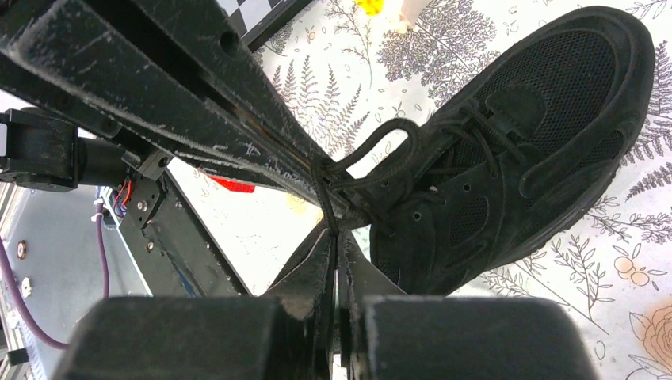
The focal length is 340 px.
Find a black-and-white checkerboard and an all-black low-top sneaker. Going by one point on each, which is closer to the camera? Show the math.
Black-and-white checkerboard: at (257, 16), depth ≈ 35.2 cm
All-black low-top sneaker: at (525, 142), depth ≈ 17.3 cm
Comparison: 17.3 < 35.2
Answer: all-black low-top sneaker
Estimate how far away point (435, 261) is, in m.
0.184
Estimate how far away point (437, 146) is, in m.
0.184
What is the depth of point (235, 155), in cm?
12.7
